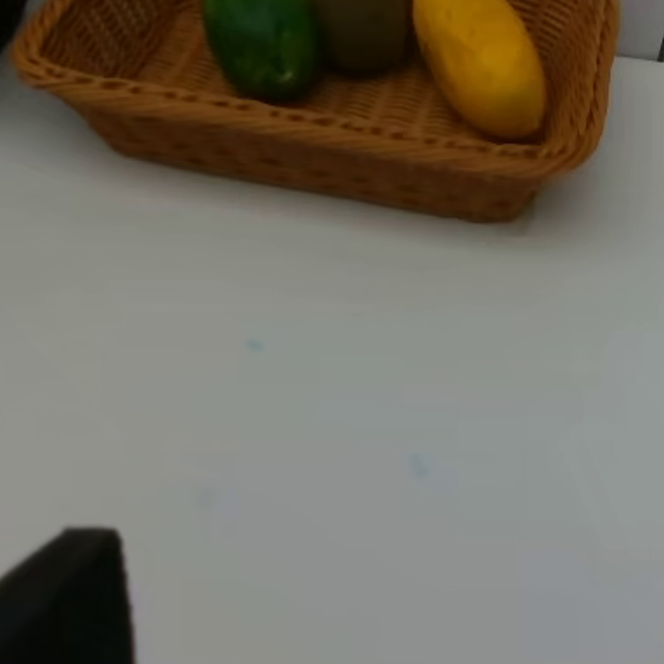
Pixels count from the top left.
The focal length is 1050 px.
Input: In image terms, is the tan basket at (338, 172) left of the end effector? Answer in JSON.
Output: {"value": true}
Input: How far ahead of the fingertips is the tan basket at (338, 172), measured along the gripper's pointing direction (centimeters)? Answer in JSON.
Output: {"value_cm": 43.0}
